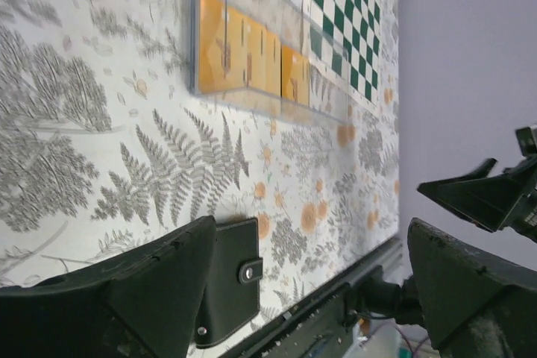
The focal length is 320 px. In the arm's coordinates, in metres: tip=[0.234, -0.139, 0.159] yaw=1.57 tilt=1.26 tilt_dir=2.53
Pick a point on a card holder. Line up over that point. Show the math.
Card holder: at (229, 307)
Spot straight below the gripper: (123, 211)
Gap right in the image ≈ 0.091 m
Gap up in the image ≈ -0.093 m
Image right, in the arm's axes = (cos(yaw), sin(yaw)) = (cos(1.57), sin(1.57)) = (0.001, 1.000)
Image up, in the arm's axes = (-sin(yaw), cos(yaw)) = (-1.000, 0.001)
Move = gap right × image right + gap up × image up = 0.091 × (0.001, 1.000) + (-0.093) × (-1.000, 0.001) = (0.093, 0.091) m
Target = tip + move = (0.234, -0.139) + (0.093, 0.091) = (0.327, -0.048) m
Length of the move = √(0.093² + 0.091²) = 0.130 m
Lined up already (within 0.02 m)? 0.130 ≥ 0.02, so no
